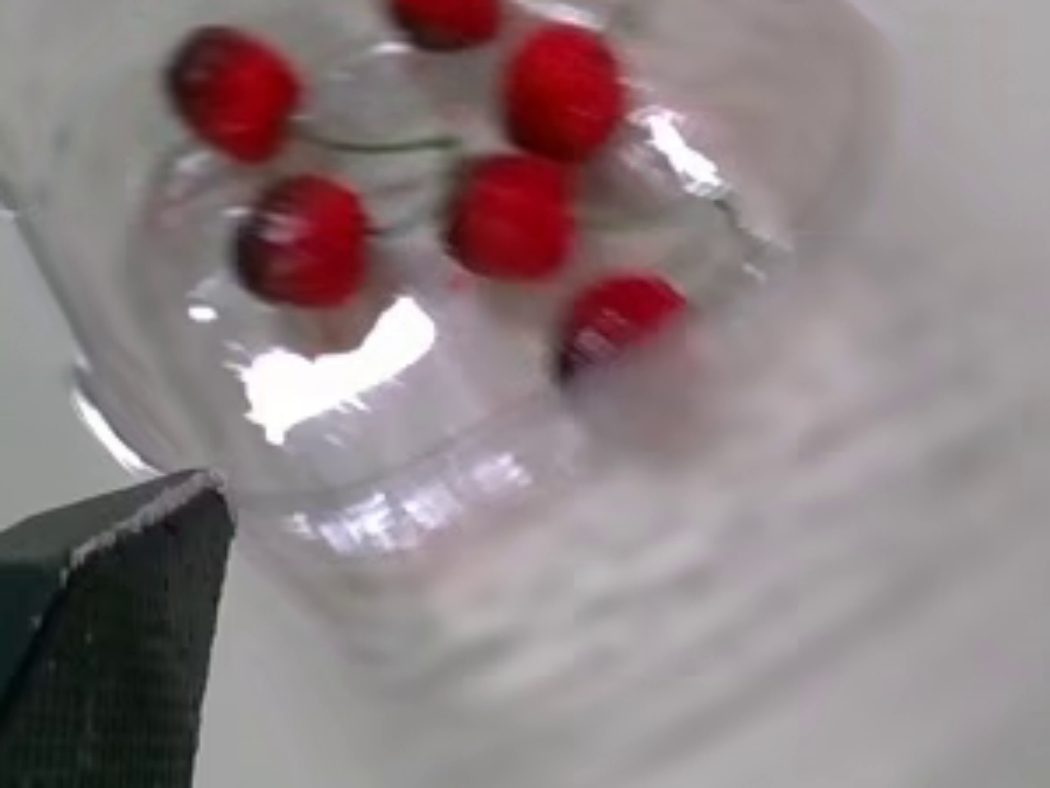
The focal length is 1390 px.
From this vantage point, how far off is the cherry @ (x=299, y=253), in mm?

around 288 mm

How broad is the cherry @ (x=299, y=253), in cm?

around 2.7 cm

